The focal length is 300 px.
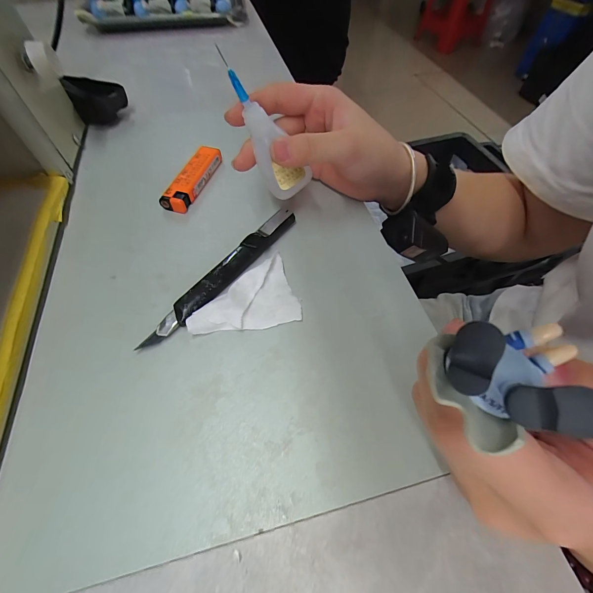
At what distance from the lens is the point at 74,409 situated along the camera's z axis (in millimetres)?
173

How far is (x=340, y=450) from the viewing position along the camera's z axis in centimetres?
16.1

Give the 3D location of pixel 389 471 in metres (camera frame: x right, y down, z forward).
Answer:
(0.048, 0.091, 0.156)

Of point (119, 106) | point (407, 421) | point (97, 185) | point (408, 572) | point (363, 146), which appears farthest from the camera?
point (119, 106)

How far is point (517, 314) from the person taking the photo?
0.335m

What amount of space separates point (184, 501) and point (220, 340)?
3.40 inches

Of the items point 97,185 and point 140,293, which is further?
point 97,185

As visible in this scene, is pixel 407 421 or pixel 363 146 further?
pixel 363 146

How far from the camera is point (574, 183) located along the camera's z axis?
0.240 metres

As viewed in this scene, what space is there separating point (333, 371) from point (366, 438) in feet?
0.131

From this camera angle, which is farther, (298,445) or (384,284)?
(384,284)

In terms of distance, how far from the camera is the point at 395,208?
277 mm

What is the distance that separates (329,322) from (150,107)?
63.1 cm

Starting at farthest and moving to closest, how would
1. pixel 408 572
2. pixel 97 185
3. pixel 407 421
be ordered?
pixel 97 185
pixel 407 421
pixel 408 572

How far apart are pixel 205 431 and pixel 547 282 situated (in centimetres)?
36.3

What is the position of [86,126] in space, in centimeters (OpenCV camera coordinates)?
(-22.6, -18.3, 32.4)

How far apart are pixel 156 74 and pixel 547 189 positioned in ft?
2.027

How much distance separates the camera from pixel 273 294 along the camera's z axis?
212 mm

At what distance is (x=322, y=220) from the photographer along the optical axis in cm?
25.6

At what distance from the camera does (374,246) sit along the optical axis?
0.238m

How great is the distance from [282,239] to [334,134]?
0.081 m

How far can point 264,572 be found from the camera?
0.441ft

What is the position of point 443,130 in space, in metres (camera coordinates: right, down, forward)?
(0.997, -1.124, 2.040)
